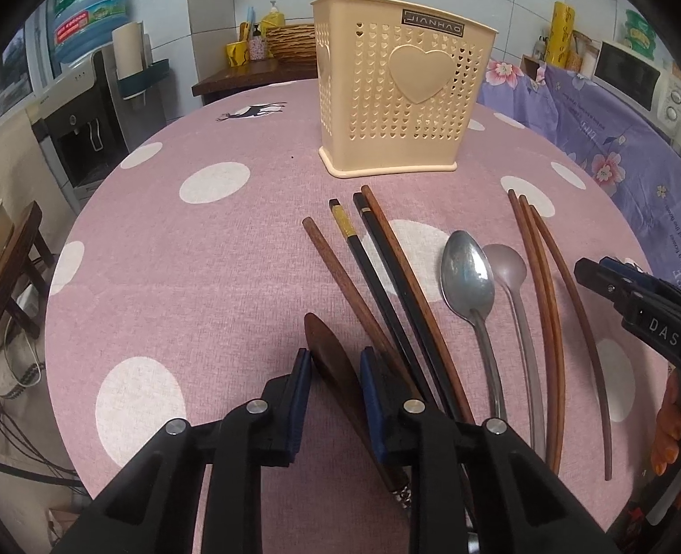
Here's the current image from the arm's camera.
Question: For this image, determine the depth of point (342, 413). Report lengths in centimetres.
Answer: 11.3 cm

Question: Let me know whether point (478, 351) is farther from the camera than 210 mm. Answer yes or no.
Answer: No

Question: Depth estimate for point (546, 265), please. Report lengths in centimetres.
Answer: 16.5 cm

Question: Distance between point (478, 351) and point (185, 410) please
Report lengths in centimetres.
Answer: 15.6 cm

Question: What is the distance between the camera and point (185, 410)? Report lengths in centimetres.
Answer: 10.7 cm

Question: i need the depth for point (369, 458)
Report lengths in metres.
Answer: 0.100 m

